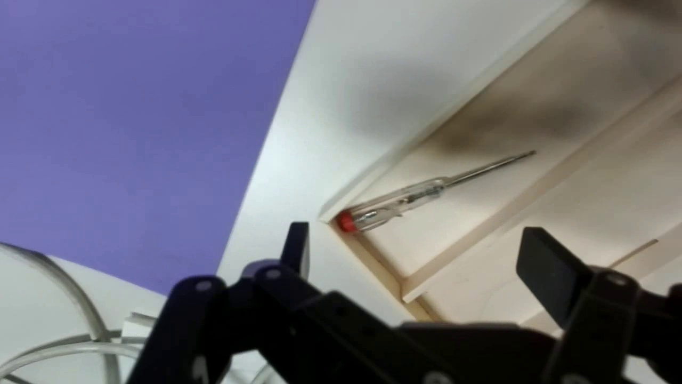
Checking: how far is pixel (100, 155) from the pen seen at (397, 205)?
Roughly 22.3 centimetres

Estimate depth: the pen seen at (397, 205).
Roughly 28.2 centimetres

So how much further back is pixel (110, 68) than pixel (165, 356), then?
Roughly 18.9 centimetres

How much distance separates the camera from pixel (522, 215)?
Roughly 28.6 centimetres

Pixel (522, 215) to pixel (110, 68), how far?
Roughly 31.1 centimetres

